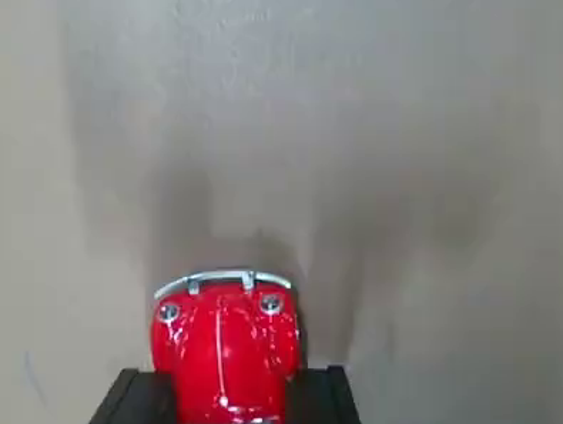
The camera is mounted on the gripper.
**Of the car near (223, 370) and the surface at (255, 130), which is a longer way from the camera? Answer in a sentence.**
Between the car near (223, 370) and the surface at (255, 130), the one lying at greater depth is the surface at (255, 130).

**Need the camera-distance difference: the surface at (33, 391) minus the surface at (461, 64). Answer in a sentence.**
Subtracting the depth of the surface at (461, 64) from that of the surface at (33, 391) gives 2.6 centimeters.

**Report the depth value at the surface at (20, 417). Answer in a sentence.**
The surface at (20, 417) sits 19.1 centimeters from the camera.

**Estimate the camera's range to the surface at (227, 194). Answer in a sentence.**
The distance from the camera to the surface at (227, 194) is 17.4 centimeters.

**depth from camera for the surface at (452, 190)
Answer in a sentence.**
In this image, the depth of the surface at (452, 190) is roughly 17.0 centimeters.

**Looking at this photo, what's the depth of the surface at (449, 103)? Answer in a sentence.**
In camera coordinates, the surface at (449, 103) has a depth of 16.6 centimeters.

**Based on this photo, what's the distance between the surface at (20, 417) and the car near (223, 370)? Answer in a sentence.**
A string stretched from the surface at (20, 417) to the car near (223, 370) would measure 9.5 centimeters.

